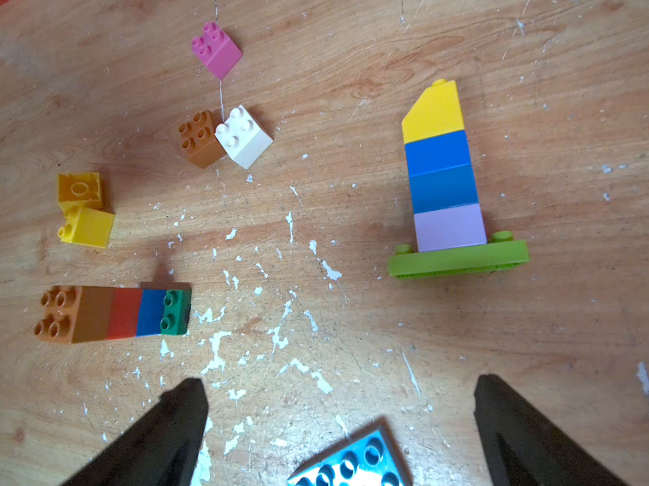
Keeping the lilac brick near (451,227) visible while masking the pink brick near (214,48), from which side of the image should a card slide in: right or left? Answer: left
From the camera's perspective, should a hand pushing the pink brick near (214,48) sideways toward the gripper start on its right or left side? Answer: left
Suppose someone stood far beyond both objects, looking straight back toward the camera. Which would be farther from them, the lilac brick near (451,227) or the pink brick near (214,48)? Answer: the lilac brick
